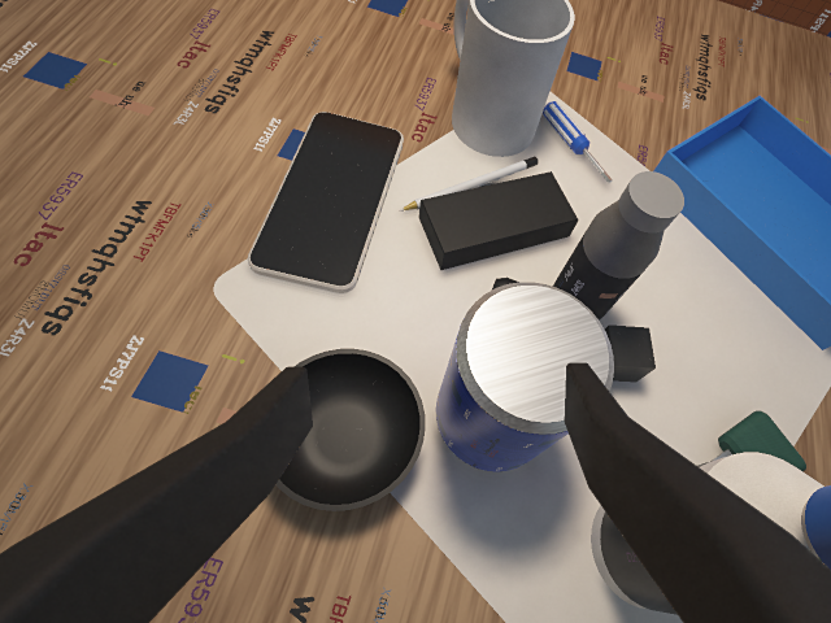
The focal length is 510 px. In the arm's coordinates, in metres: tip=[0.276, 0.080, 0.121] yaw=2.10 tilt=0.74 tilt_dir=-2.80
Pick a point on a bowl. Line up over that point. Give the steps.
Bowl: at (355, 431)
Spot straight below the gripper: (407, 488)
Offset right in the picture ≈ -0.033 m
Offset up in the picture ≈ 0.032 m
Picture right, in the arm's axes = (cos(yaw), sin(yaw)) = (cos(2.10), sin(2.10)) = (-0.505, 0.863)
Picture up, in the arm's axes = (-sin(yaw), cos(yaw)) = (-0.863, -0.505)
Move = offset right × picture right + offset up × picture up = -0.033 × (-0.505, 0.863) + 0.032 × (-0.863, -0.505) = (-0.011, -0.045) m
Target = tip + move = (0.276, 0.080) + (-0.011, -0.045) = (0.265, 0.035) m
Distance to move = √((-0.011)² + (-0.045)²) = 0.046 m
Lined up before moving (within 0.02 m)? 0.046 ≥ 0.02, so no
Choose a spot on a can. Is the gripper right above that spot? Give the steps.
Can: at (516, 374)
Spot straight below the gripper: (407, 488)
Offset right in the picture ≈ 0.041 m
Offset up in the picture ≈ 0.034 m
Picture right, in the arm's axes = (cos(yaw), sin(yaw)) = (cos(2.10), sin(2.10)) = (-0.505, 0.863)
Picture up, in the arm's axes = (-sin(yaw), cos(yaw)) = (-0.863, -0.505)
Move = offset right × picture right + offset up × picture up = 0.041 × (-0.505, 0.863) + 0.034 × (-0.863, -0.505) = (-0.050, 0.018) m
Target = tip + move = (0.276, 0.080) + (-0.050, 0.018) = (0.226, 0.098) m
Distance to move = √((-0.050)² + 0.018²) = 0.053 m
Lined up (within 0.02 m)? 0.053 ≥ 0.02, so no
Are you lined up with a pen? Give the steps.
Pen: at (478, 181)
Spot straight below the gripper: (407, 488)
Offset right in the picture ≈ 0.045 m
Offset up in the picture ≈ 0.229 m
Picture right, in the arm's axes = (cos(yaw), sin(yaw)) = (cos(2.10), sin(2.10)) = (-0.505, 0.863)
Picture up, in the arm's axes = (-sin(yaw), cos(yaw)) = (-0.863, -0.505)
Move = offset right × picture right + offset up × picture up = 0.045 × (-0.505, 0.863) + 0.229 × (-0.863, -0.505) = (-0.220, -0.077) m
Target = tip + move = (0.276, 0.080) + (-0.220, -0.077) = (0.056, 0.003) m
Distance to move = √((-0.220)² + (-0.077)²) = 0.233 m
Lined up (within 0.02 m)? 0.233 ≥ 0.02, so no
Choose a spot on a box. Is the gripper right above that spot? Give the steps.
Box: at (496, 219)
Spot straight below the gripper: (407, 488)
Offset right in the picture ≈ 0.055 m
Offset up in the picture ≈ 0.181 m
Picture right, in the arm's axes = (cos(yaw), sin(yaw)) = (cos(2.10), sin(2.10)) = (-0.505, 0.863)
Picture up, in the arm's axes = (-sin(yaw), cos(yaw)) = (-0.863, -0.505)
Move = offset right × picture right + offset up × picture up = 0.055 × (-0.505, 0.863) + 0.181 × (-0.863, -0.505) = (-0.184, -0.044) m
Target = tip + move = (0.276, 0.080) + (-0.184, -0.044) = (0.092, 0.036) m
Distance to move = √((-0.184)² + (-0.044)²) = 0.189 m
Lined up (within 0.02 m)? 0.189 ≥ 0.02, so no
